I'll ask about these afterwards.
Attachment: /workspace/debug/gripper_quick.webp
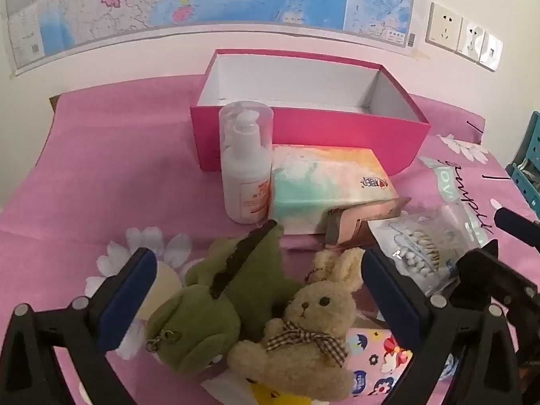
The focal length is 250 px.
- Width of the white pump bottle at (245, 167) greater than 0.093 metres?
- No
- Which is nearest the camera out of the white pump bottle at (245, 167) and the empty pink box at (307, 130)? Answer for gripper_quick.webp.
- The white pump bottle
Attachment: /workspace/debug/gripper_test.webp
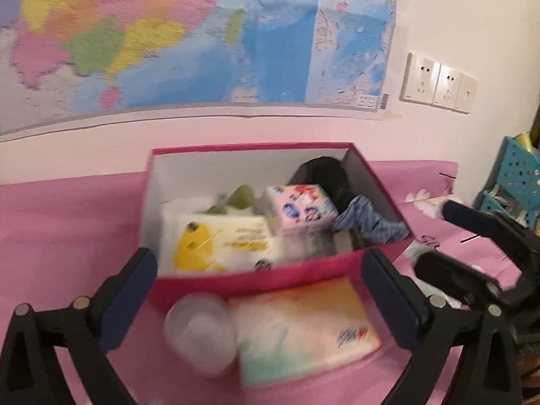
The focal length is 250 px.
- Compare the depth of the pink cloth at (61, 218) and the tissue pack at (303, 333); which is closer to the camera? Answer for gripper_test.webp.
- The tissue pack
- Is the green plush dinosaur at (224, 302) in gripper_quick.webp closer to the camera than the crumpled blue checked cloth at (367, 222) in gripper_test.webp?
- Yes
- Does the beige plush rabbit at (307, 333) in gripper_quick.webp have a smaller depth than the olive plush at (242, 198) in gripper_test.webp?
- Yes
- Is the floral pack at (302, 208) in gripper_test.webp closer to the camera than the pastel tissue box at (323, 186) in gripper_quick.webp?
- No
